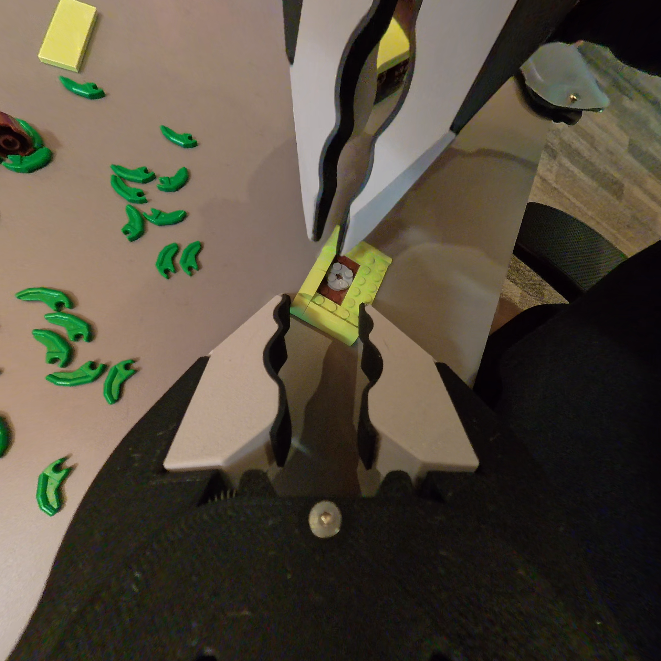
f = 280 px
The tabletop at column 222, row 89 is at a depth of 6.9 inches.
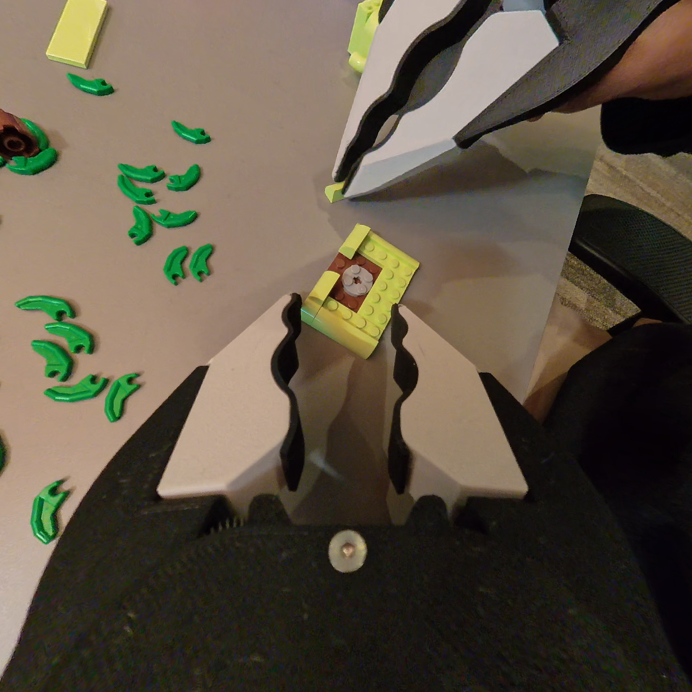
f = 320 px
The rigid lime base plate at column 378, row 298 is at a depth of 6.3 inches.
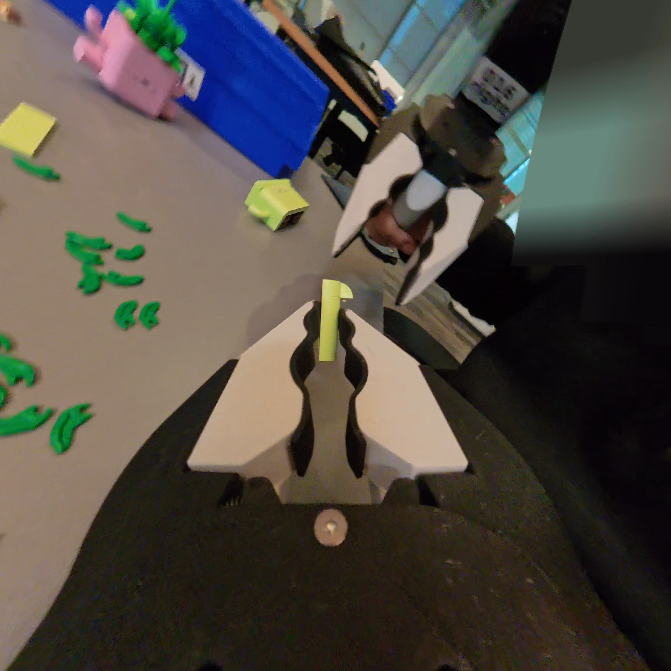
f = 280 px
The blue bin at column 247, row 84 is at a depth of 11.9 inches.
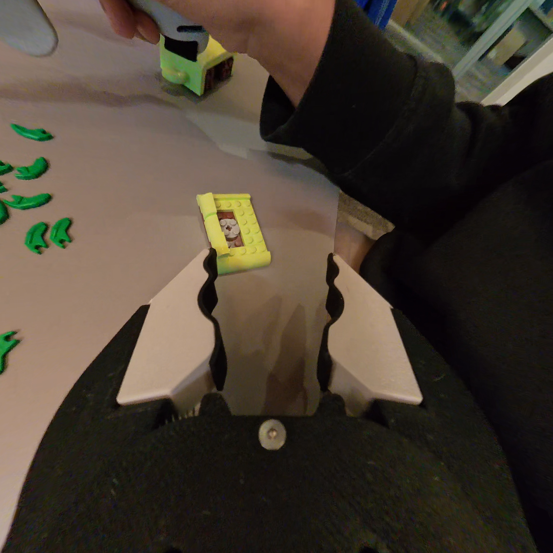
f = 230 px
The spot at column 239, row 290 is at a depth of 6.4 inches.
